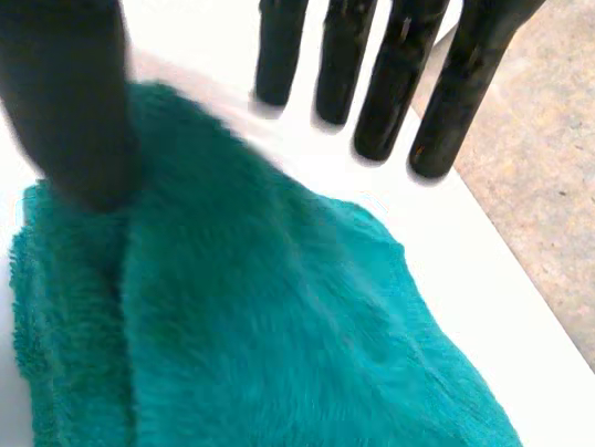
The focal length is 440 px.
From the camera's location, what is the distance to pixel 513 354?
0.413 metres

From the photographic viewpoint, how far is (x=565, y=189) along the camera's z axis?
60.1 cm

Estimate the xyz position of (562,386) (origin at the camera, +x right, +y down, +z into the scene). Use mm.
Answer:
(258, 159, 440)

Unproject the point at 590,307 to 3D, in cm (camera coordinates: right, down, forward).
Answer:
(36.3, 10.3, 55.7)

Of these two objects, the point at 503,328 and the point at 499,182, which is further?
the point at 499,182

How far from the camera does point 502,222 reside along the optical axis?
2.141 ft

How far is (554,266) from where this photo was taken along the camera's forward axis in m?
0.593

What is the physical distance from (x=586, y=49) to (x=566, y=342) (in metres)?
0.404

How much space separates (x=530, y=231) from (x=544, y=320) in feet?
0.452

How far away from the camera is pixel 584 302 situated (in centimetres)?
56.2

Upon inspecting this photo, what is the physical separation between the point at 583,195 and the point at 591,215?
29mm

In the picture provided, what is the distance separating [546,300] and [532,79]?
1.079 ft

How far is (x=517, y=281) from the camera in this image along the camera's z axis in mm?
559

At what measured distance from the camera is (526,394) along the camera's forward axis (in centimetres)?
37.9

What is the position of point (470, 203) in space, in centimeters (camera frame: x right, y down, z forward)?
(25.3, -3.0, 64.9)

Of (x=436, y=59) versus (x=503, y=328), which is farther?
(x=436, y=59)

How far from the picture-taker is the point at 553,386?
427 millimetres

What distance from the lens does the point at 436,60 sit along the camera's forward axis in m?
0.785

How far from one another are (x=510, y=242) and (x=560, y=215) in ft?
0.242

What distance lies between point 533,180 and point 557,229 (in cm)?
7.9
